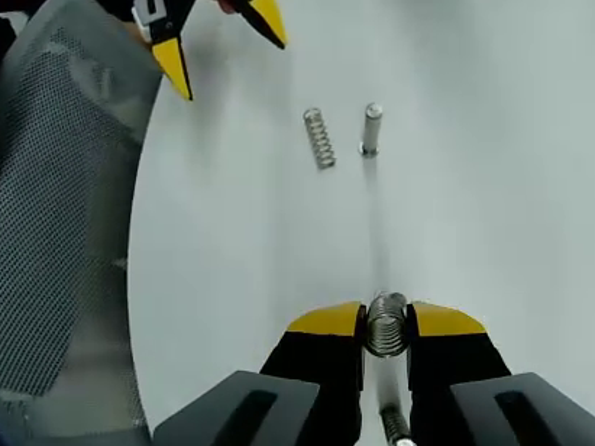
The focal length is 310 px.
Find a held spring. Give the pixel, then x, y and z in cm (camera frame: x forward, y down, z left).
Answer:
[388,333], at (11.0, 4.4, -3.3)

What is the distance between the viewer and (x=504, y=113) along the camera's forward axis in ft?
0.766

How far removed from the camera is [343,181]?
0.240 meters

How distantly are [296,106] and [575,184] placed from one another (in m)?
0.284

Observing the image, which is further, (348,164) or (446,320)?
(348,164)

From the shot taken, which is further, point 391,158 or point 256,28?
point 391,158

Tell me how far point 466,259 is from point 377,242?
0.235ft

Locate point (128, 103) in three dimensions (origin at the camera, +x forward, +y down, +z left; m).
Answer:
(0.293, -0.120, 0.201)

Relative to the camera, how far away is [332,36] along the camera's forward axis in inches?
11.24

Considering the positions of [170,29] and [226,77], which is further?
[226,77]

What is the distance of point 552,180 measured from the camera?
20.9 centimetres

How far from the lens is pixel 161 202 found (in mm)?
262

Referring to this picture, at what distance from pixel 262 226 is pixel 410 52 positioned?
0.748 ft

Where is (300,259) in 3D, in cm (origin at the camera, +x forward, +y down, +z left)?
(23.0, 2.8, -0.2)

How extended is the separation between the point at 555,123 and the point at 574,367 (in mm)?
249

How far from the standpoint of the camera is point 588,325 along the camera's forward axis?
0.555 feet

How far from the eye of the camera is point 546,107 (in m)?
0.227

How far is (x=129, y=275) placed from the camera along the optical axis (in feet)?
0.819
